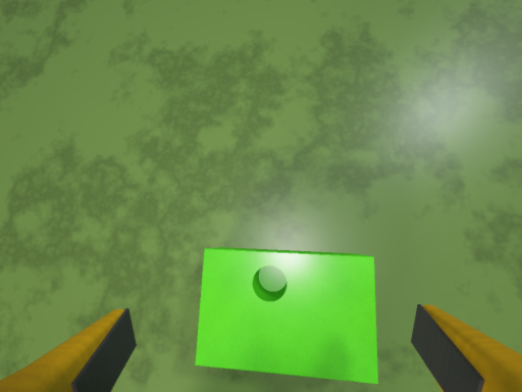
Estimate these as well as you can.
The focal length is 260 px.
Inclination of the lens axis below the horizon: 78°
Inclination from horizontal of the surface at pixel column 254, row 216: 0°
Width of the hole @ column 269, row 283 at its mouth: 0.02 m
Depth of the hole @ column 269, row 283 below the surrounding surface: 0.03 m
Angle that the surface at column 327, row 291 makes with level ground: 0°
